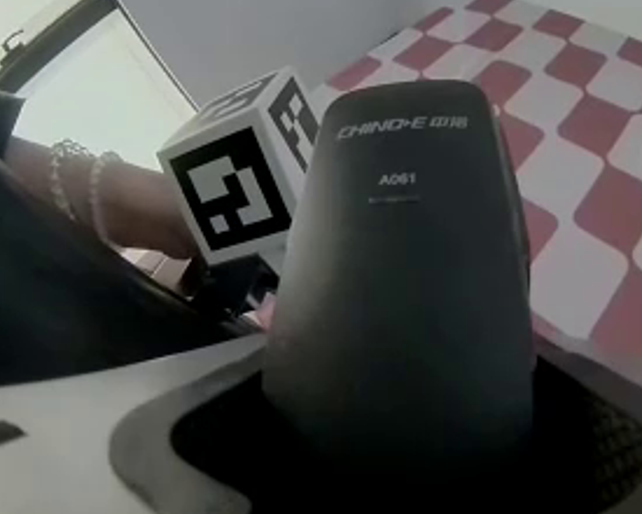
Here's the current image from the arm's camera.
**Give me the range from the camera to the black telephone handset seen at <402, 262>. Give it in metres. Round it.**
~0.08 m

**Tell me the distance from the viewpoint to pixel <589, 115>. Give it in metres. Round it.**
~0.30 m

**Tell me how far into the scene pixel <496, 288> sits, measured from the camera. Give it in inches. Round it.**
~3 in

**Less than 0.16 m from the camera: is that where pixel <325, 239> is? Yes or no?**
Yes

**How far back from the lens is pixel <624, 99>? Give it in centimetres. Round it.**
~28 cm

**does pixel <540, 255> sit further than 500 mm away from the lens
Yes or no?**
No

